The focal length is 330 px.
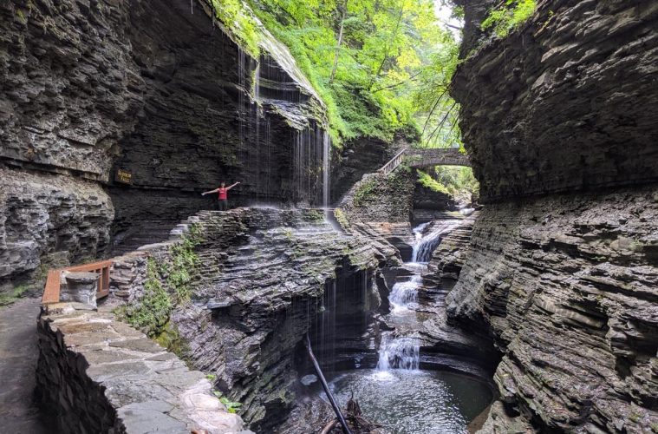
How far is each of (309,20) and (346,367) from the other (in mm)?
19881

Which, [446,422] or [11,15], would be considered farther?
[446,422]

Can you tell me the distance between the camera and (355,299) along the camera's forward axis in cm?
1312

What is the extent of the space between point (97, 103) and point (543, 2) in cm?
1137

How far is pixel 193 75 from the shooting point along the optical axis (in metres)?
12.0

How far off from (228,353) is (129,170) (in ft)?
25.5

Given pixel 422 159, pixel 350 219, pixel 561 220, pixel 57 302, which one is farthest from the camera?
pixel 422 159

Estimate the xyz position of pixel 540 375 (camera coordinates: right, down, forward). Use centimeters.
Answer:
(406, 304, 641)

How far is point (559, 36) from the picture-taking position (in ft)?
22.8

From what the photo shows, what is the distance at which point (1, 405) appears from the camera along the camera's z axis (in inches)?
153

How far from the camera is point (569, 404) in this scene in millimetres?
5652

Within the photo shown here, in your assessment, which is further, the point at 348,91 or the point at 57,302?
the point at 348,91

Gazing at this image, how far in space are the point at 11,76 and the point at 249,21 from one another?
8553mm

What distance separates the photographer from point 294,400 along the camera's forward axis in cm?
1010

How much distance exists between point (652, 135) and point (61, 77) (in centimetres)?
1258

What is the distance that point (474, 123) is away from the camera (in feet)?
38.3

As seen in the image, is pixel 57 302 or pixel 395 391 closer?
pixel 57 302

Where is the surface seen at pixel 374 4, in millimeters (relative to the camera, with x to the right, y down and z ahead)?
(3490, -16101, 25344)

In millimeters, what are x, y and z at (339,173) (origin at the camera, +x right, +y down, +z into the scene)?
(691, -2907, 22156)

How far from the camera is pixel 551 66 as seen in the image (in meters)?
7.34

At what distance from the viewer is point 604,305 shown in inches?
229

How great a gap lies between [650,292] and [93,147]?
1269 centimetres

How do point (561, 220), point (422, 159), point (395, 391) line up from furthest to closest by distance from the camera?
point (422, 159), point (395, 391), point (561, 220)
